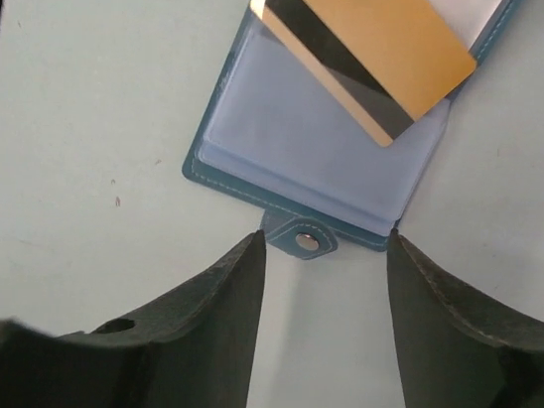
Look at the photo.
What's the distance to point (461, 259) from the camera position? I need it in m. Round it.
Approximately 0.21 meters.
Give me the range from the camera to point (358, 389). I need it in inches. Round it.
Approximately 9 inches.
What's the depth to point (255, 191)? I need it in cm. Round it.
Roughly 19 centimeters from the viewpoint.
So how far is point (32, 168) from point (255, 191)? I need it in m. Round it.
The distance is about 0.09 meters.
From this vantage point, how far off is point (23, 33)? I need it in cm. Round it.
Somewhere near 18 centimeters.
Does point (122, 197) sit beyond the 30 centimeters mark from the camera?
no
